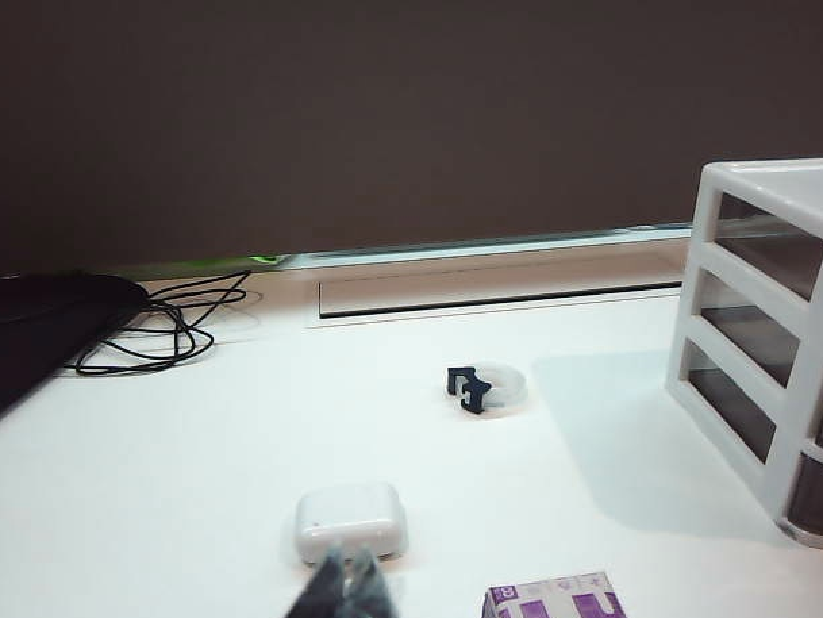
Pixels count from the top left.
- Moving forward 5 in along where it's aimed, does the hand stay short of the small white rounded case at (350, 522)?
= yes
